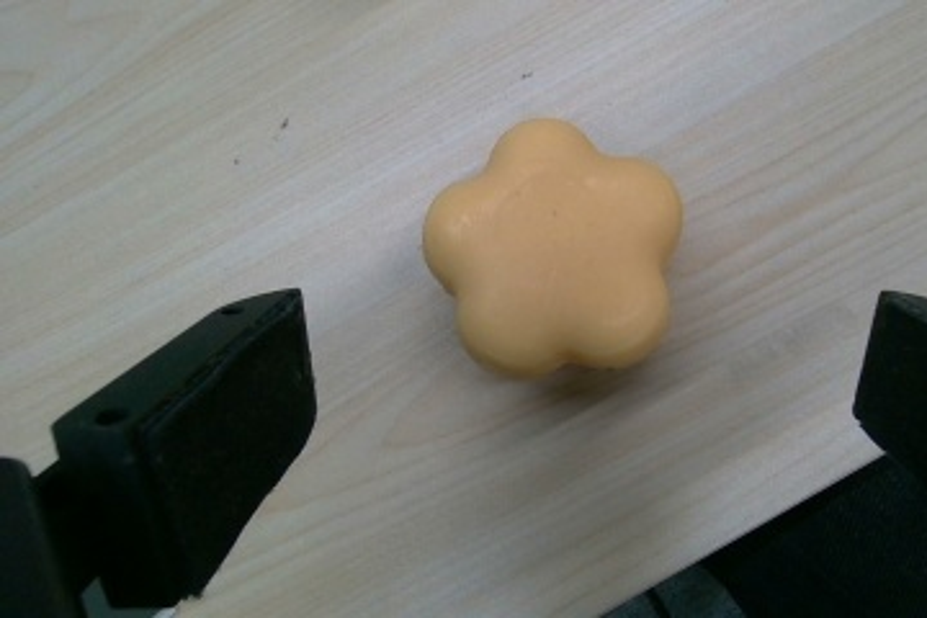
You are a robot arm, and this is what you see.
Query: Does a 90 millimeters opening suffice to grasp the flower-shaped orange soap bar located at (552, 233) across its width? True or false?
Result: true
